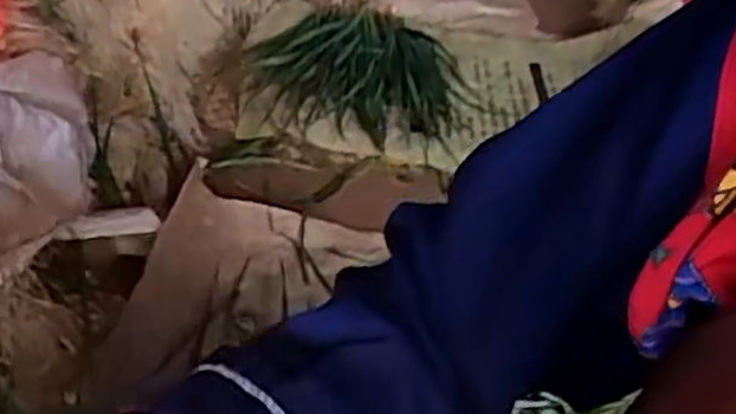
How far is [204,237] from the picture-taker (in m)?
1.212

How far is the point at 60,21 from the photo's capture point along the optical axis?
98.9 cm

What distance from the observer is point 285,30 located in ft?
6.111

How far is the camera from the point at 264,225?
129.7cm

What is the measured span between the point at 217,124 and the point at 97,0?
1.620ft

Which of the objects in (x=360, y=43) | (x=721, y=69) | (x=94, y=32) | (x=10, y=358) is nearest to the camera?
(x=721, y=69)

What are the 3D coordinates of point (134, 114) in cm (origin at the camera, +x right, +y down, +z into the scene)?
(-34.9, -13.9, 126.0)

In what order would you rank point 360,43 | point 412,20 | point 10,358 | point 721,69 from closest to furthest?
point 721,69
point 10,358
point 360,43
point 412,20

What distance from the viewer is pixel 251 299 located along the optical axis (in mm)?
1168

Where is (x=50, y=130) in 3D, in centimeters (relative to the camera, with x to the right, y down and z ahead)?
(-30.4, -7.3, 80.5)

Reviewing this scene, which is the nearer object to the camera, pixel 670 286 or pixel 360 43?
pixel 670 286

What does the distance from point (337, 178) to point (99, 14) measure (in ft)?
1.712

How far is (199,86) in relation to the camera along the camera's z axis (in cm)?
152.2

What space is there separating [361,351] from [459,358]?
0.041 meters

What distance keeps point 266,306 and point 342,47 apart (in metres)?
0.793

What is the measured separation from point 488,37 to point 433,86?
38.1 cm

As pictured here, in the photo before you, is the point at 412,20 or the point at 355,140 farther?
the point at 412,20

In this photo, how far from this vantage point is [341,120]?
1604 mm

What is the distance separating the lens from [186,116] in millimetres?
1394

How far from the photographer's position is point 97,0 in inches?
41.56

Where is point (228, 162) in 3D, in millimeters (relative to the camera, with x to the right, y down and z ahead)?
(-230, -73, 1396)

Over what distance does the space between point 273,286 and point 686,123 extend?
0.999 m

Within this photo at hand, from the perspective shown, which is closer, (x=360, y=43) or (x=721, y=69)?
(x=721, y=69)
